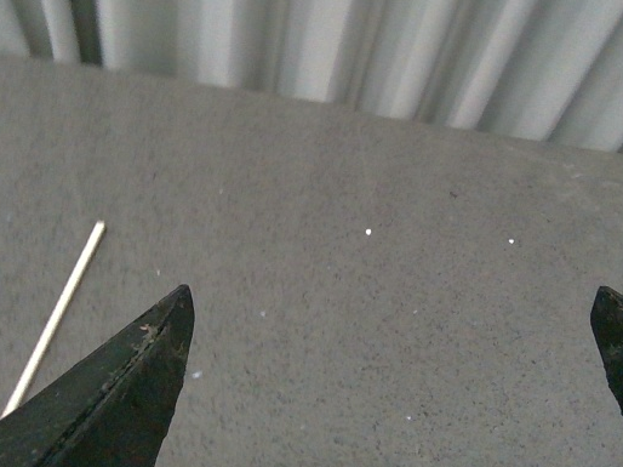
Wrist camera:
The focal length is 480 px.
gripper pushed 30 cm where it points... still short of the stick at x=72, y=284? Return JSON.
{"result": false}
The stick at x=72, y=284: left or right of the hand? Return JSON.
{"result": "left"}
